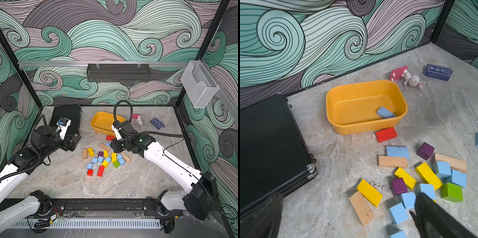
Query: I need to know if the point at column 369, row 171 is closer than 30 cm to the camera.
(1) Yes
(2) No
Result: 2
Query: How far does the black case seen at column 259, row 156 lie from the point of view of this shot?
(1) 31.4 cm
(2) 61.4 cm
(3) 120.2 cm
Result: 1
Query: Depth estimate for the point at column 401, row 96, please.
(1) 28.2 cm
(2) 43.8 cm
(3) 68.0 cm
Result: 2
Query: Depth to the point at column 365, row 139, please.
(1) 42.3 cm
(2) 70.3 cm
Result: 1
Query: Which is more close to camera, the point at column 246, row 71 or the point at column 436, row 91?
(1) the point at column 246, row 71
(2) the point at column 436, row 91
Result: 1
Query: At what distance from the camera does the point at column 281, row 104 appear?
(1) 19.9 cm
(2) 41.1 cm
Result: 2
